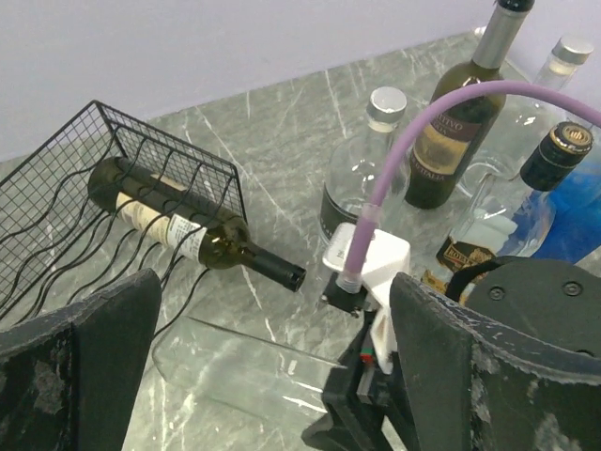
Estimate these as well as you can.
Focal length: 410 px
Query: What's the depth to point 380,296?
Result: It's 0.216 meters away.
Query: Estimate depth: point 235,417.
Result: I'd estimate 0.431 meters.
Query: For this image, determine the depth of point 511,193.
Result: 0.331 meters or so.
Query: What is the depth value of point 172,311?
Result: The depth is 0.490 meters.
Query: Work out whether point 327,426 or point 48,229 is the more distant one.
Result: Point 48,229 is deeper.
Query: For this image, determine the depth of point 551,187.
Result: Looks like 0.310 meters.
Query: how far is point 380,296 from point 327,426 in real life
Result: Around 0.125 meters, point to point.
